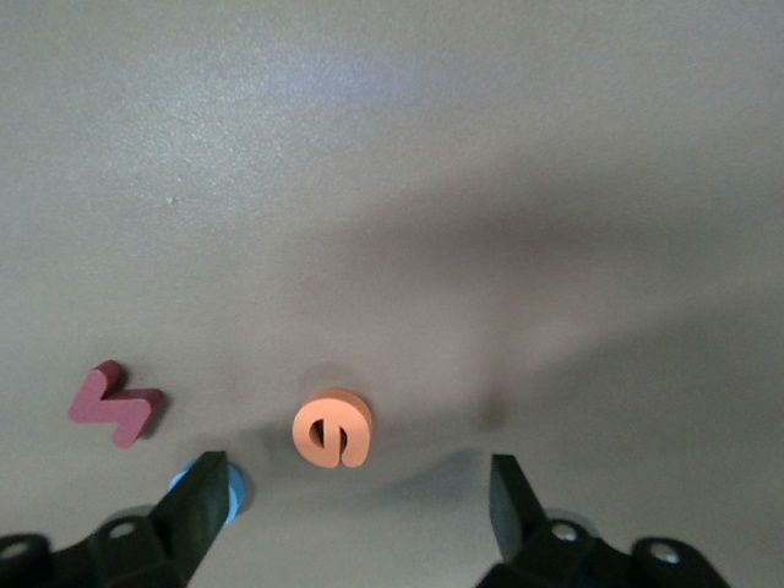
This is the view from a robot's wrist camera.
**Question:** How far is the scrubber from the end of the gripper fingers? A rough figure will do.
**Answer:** I don't see a scrubber.

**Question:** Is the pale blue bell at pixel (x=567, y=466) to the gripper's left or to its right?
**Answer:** I don't see a pale blue bell.

